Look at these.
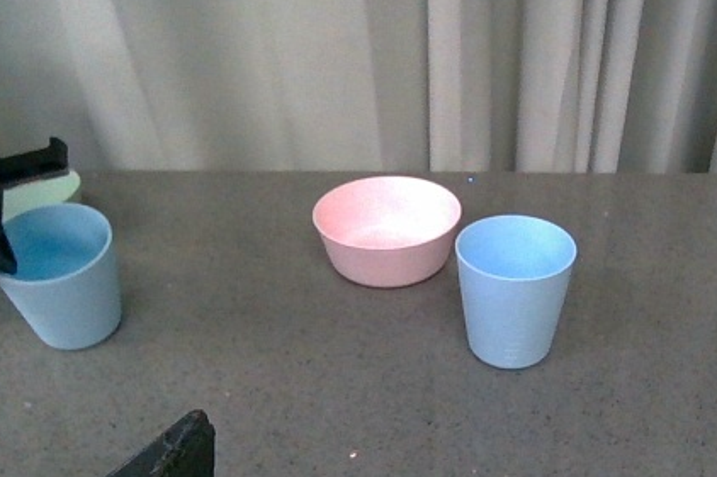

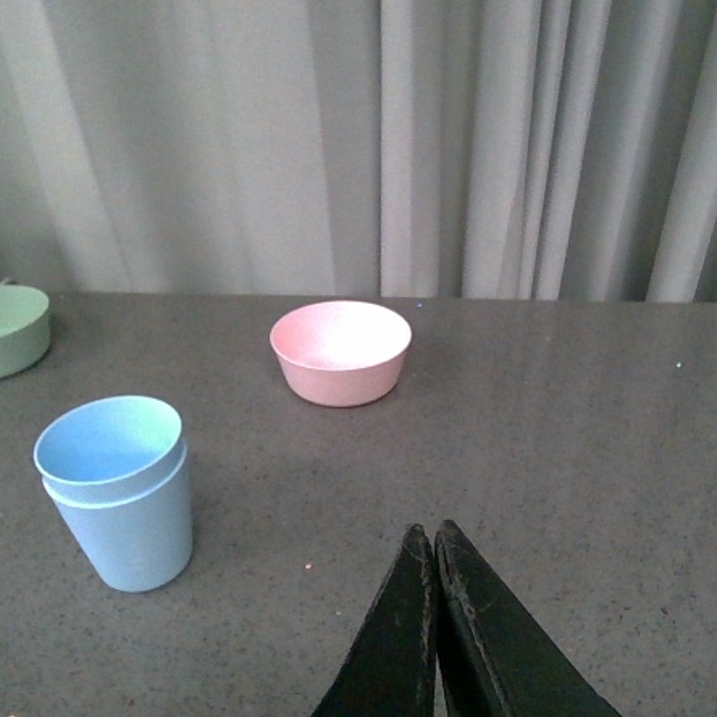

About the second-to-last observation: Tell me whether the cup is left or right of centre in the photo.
right
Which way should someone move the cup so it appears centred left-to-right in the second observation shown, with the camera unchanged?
right
